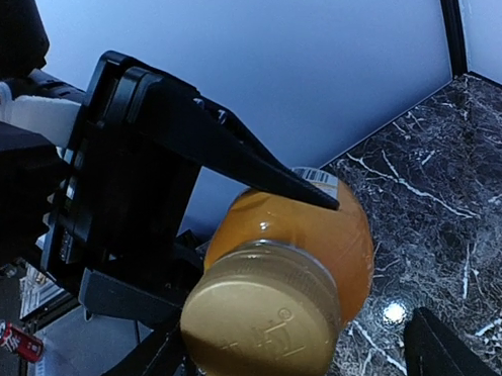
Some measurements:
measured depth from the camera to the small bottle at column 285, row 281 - 75mm
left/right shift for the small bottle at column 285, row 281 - left: 4mm
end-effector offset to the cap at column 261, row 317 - left: 10mm, up: 22mm, back: 13mm
